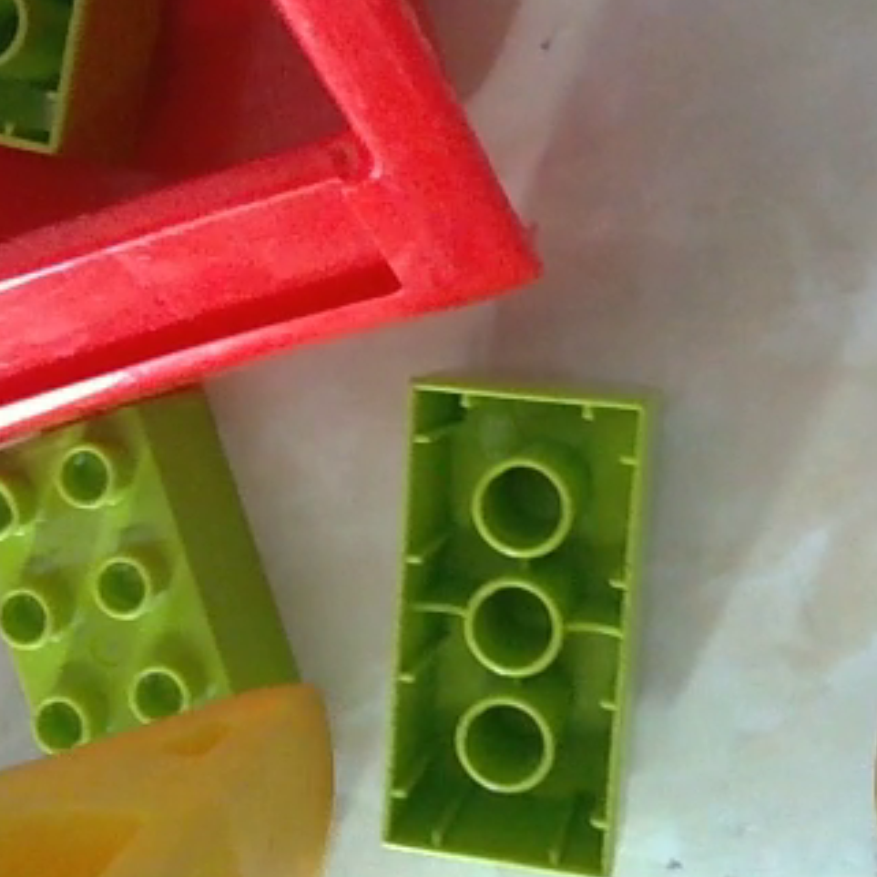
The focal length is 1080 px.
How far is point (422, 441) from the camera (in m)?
0.145
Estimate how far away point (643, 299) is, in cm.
15.9
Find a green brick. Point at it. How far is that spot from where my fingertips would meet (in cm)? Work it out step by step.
Where the fingertips would meet: at (606, 740), depth ≈ 9.3 cm
Green brick: at (528, 479), depth ≈ 14.9 cm
Ahead = object depth - fingertip depth = 14.9 - 9.3 = 5.6 cm
Right of the fingertips ≈ -1.0 cm
Down from the fingertips ≈ -1.5 cm
Distance = √(ahead² + right² + down²) = √(5.6² + (-1.0)² + (-1.5)²) = 5.9 cm
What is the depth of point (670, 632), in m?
0.160
